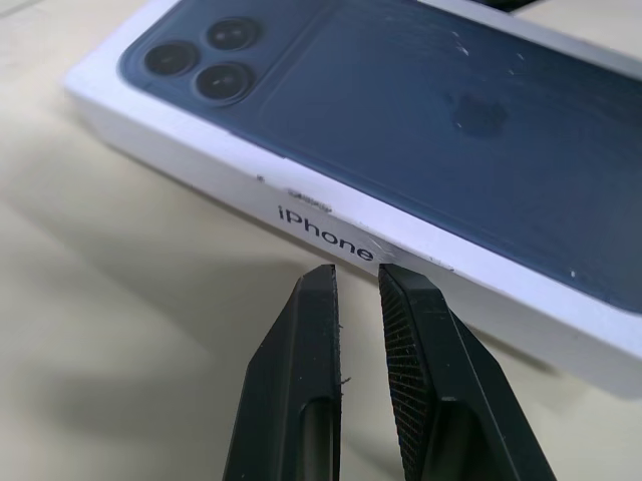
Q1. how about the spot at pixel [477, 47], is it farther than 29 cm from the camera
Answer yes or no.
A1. No.

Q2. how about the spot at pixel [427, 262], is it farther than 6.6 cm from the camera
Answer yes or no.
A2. Yes.

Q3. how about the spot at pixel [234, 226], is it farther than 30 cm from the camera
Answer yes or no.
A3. No.

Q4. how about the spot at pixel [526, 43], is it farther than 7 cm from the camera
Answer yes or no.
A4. Yes.

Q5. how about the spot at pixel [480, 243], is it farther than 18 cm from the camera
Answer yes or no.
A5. No.

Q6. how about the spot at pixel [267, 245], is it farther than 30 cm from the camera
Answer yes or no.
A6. No.

